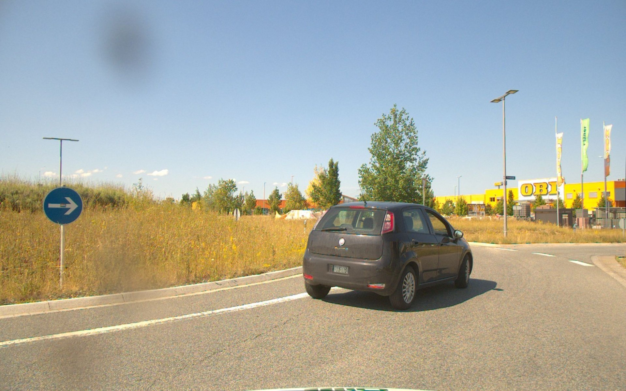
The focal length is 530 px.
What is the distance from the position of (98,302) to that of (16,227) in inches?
215

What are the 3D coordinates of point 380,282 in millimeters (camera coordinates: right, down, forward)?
(809, 1119, 6887)

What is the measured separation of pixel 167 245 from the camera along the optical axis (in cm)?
1186

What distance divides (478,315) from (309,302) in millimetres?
2433

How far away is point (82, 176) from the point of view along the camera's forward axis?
52.9ft

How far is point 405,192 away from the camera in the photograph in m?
48.6

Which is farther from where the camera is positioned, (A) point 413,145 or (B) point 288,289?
(A) point 413,145

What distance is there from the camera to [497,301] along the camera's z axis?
26.4 ft

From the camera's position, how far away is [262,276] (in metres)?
10.0

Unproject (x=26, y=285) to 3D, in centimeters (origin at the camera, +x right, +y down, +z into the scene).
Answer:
(-434, 133, 786)

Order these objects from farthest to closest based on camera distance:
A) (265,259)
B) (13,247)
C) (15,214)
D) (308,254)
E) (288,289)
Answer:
(15,214), (265,259), (13,247), (288,289), (308,254)

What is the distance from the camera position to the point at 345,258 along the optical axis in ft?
23.1

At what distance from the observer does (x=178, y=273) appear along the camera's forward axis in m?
9.43

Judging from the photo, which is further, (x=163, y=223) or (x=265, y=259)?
(x=163, y=223)

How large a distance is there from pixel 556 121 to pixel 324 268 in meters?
43.8

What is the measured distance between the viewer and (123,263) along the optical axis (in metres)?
9.04

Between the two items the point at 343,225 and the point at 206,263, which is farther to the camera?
the point at 206,263

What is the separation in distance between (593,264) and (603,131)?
39.3 metres

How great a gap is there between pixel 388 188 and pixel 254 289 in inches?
1686

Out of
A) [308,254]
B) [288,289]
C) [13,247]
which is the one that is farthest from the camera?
[13,247]

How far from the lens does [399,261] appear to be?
698 centimetres

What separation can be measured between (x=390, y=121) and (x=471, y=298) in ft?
140

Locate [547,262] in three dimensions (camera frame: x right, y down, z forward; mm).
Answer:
(6232, 1805, 14293)
